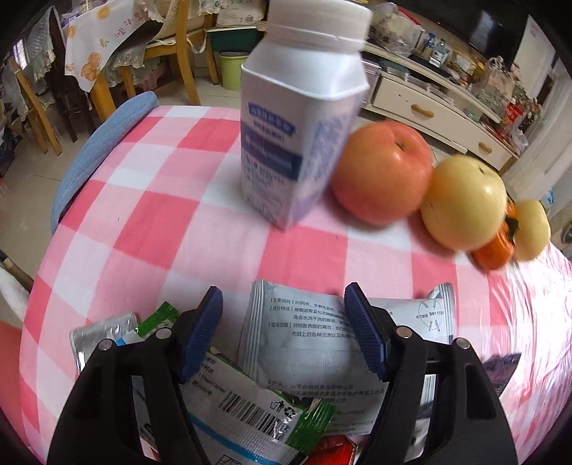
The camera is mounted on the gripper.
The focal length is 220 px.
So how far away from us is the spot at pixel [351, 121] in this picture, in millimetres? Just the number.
90

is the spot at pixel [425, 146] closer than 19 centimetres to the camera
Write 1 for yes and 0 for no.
1

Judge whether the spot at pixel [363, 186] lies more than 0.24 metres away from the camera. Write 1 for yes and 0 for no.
0

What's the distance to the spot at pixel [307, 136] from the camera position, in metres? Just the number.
0.082

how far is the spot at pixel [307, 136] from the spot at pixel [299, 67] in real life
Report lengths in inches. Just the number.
1.1

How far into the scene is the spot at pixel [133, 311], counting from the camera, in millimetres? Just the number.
110

